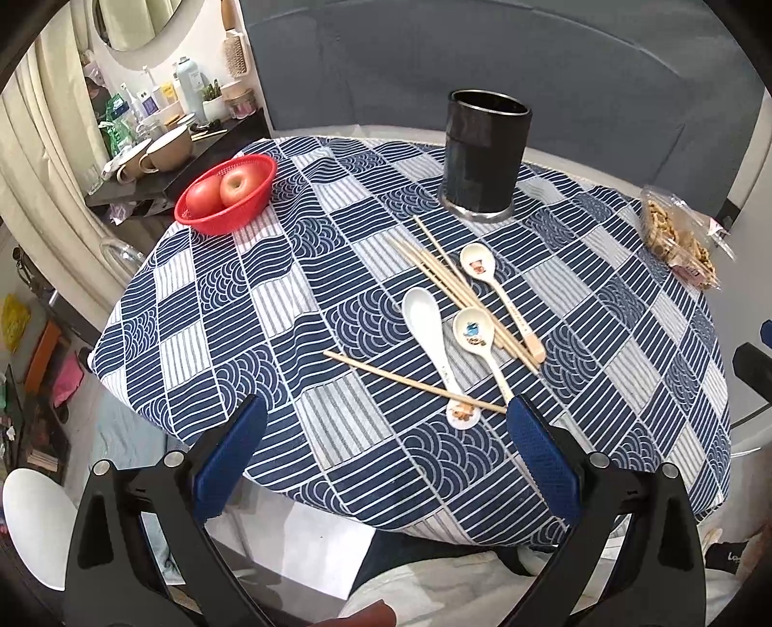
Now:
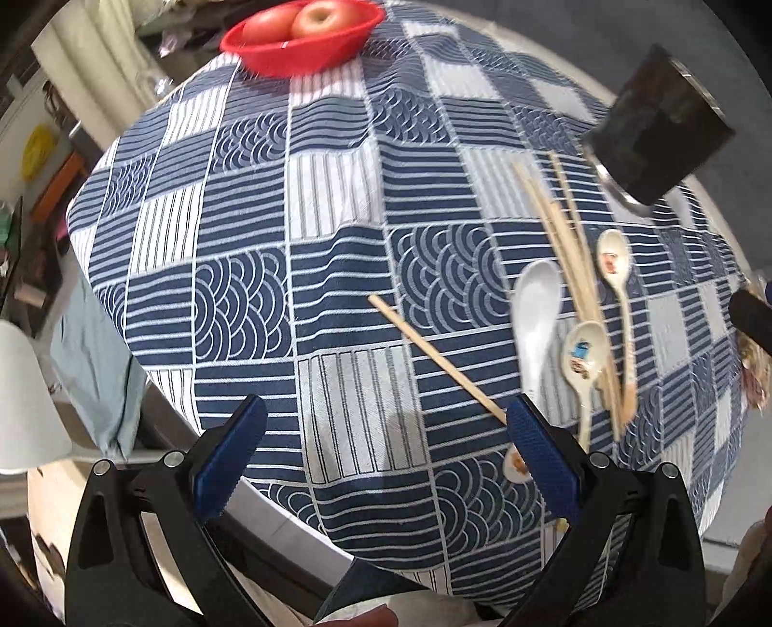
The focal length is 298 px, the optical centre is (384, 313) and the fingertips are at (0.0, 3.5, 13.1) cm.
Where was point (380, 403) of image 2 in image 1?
[350, 409]
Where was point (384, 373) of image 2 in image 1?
[346, 390]
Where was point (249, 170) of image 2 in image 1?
[229, 304]
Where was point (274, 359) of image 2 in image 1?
[280, 406]
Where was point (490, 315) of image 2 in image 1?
[399, 335]
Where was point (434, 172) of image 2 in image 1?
[340, 268]
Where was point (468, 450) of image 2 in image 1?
[418, 418]
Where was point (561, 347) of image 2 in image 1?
[455, 333]
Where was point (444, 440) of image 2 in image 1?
[398, 417]
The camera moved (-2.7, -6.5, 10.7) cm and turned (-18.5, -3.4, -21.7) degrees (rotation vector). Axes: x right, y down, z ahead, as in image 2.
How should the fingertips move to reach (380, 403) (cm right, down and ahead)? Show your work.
Same point in image 1: (350, 409)
Lens distortion: small
Corrected for the turn = (350, 409) rotated by (18.5, 3.4, 21.7) degrees = (355, 297)
Disparity in y = 297 - 403 = -106 px
Pixels from centre = 297 - 313 = -16 px
Depth = (focal length * move down - pixels from centre * move ahead) / disparity = (298 * (-6.5) - (-16) * 10.7) / (-106) = (-1937 - (-171.2)) / (-106) = -1765.8 / (-106) = 16.7 cm
Right of the camera ~ -0.2 cm
Down from the camera ~ 5.2 cm
From the fingertips = (right, down, depth) - fingertips = (-0.2, 5.2, 16.7) - (0.0, 3.5, 13.1) = (-0.2, 1.7, 3.6) cm
Between the fingers? no
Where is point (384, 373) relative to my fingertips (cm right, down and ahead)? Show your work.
Same point in image 1: (346, 390)
Lens distortion: small
Corrected for the turn = (346, 390) rotated by (18.5, 3.4, 21.7) degrees = (357, 279)
Disparity in y = 279 - 373 = -94 px
Pixels from centre = 279 - 313 = -34 px
Depth = (focal length * move down - pixels from centre * move ahead) / disparity = (298 * (-6.5) - (-34) * 10.7) / (-94) = (-1937 - (-363.8)) / (-94) = -1573.2 / (-94) = 16.7 cm
Right of the camera = (x - centre x) * depth / focal length = (384 - 384) * 16.7 / 298 = 0.0 cm
Down from the camera = (y - centre y) * depth / focal length = (373 - 313) * 16.7 / 298 = 3.4 cm
From the fingertips = (right, down, depth) - fingertips = (0.0, 3.4, 16.7) - (0.0, 3.5, 13.1) = (0.0, -0.1, 3.6) cm
Between the fingers? no
